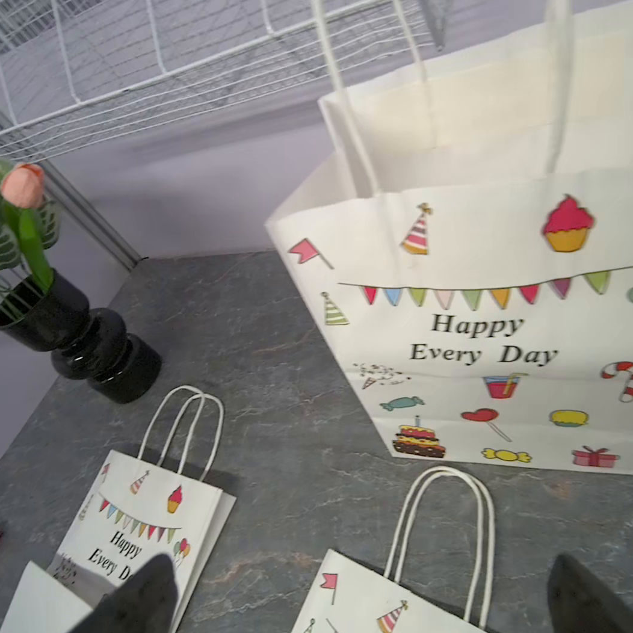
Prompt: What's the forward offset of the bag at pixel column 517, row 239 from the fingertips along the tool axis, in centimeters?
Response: 12.3 centimeters

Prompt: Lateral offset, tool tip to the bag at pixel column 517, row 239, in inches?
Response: right by 2.8 inches

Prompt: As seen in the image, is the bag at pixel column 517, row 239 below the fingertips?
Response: no

